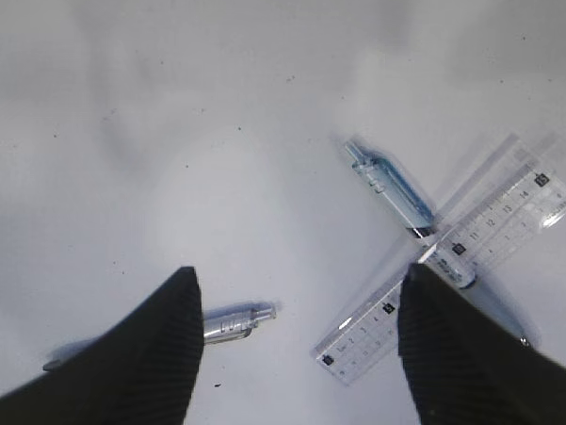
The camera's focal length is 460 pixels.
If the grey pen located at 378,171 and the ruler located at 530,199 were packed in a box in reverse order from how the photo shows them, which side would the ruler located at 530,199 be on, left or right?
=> Left
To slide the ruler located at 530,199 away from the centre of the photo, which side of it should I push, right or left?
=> Left
